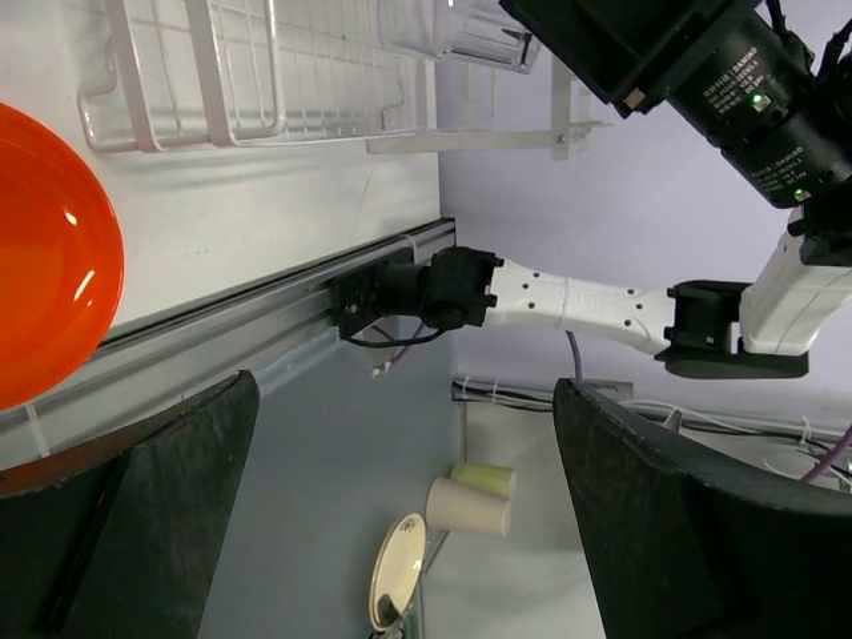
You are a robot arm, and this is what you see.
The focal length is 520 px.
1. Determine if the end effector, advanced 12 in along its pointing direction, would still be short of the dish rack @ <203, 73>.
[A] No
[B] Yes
A
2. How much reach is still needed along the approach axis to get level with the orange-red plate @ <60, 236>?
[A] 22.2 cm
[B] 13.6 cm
B
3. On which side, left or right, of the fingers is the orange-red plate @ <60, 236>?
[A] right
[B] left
B
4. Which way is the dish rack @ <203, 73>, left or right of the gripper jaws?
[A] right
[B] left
B
